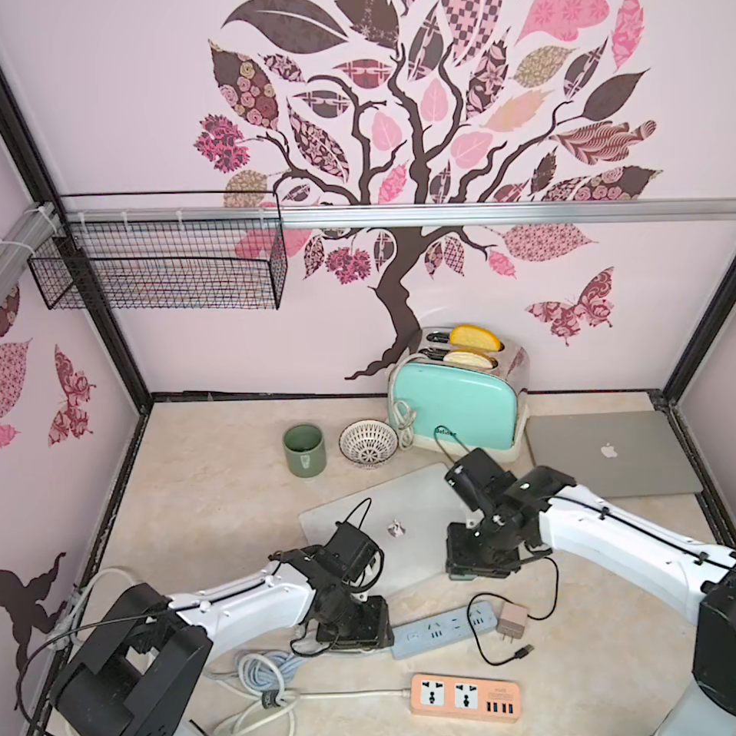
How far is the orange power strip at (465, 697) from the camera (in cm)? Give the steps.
Physical span ~ 16.2 cm
Endpoints: (409, 692), (521, 702)
Span in the image = sqrt((521 - 409)**2 + (702 - 692)**2) = 112 px
Focal length ~ 560 px
Depth = focal length * physical span / span in the image = 560 * 16.2 / 112 = 81.0 cm
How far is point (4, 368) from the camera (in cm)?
83.1
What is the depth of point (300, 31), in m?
0.76
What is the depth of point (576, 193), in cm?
94.2
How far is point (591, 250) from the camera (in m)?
1.02
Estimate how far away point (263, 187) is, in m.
0.93
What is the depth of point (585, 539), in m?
0.57
